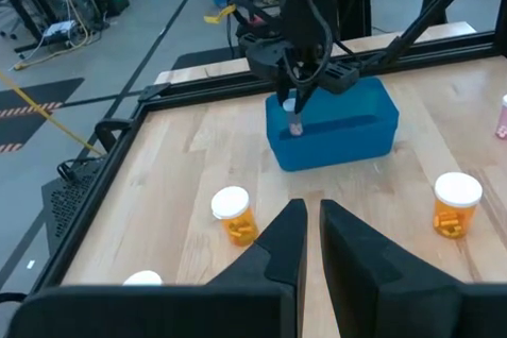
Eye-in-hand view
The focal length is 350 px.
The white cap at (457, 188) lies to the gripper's right.
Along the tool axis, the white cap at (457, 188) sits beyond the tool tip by 23.0 centimetres.
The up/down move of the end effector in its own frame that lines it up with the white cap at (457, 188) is 9.9 centimetres down.
